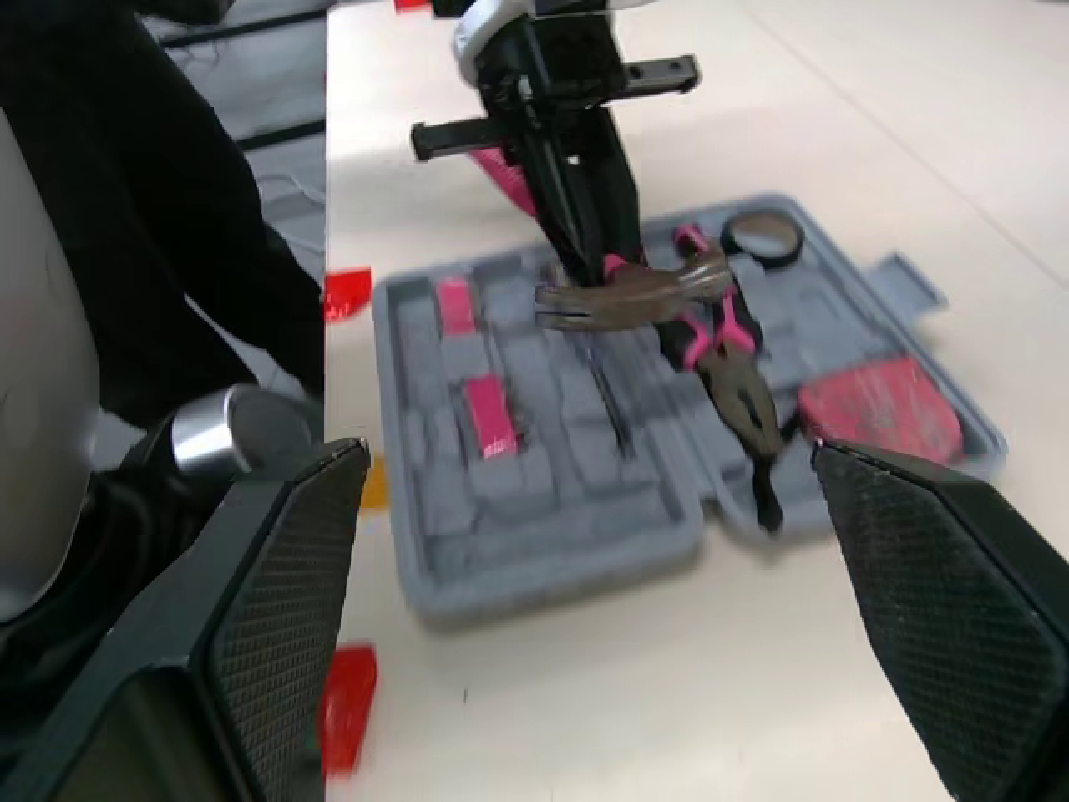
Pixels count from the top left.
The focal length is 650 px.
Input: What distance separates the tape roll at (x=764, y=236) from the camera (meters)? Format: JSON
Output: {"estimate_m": 0.358}
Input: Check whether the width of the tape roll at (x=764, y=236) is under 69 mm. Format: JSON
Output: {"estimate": true}
